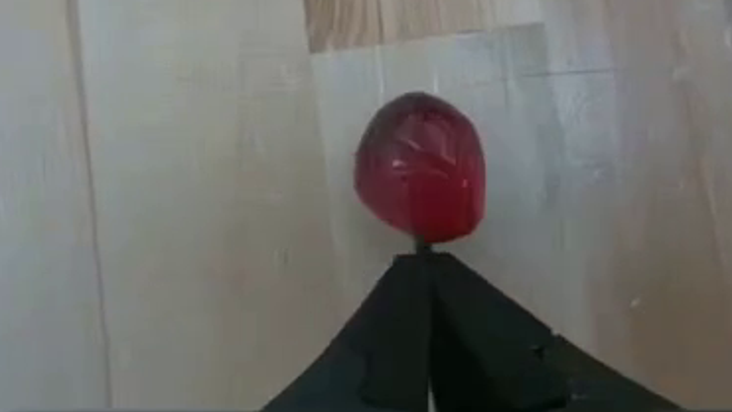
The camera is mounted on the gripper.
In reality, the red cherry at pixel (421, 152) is 2.2cm wide.
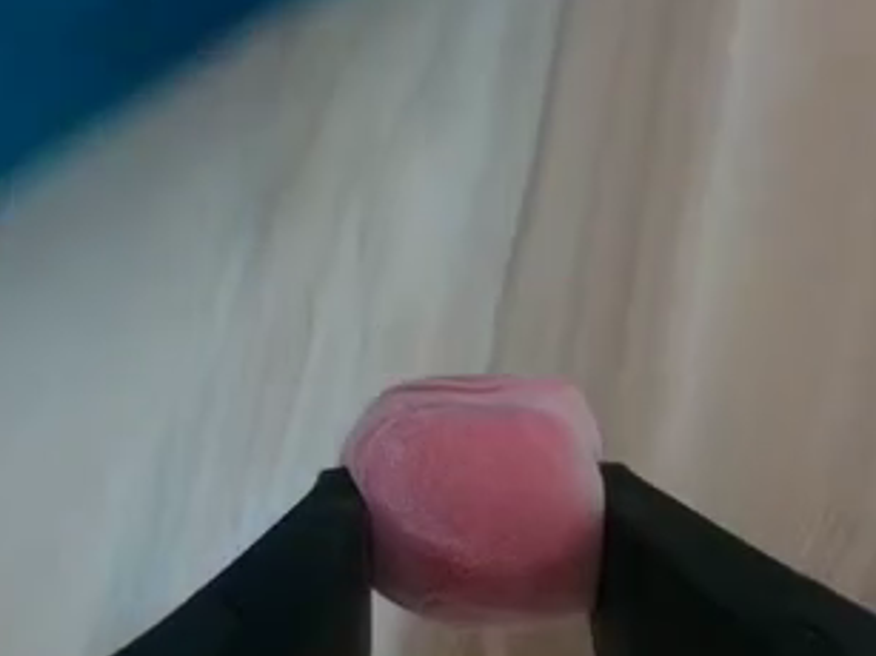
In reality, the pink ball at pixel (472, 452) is 2.4cm wide.
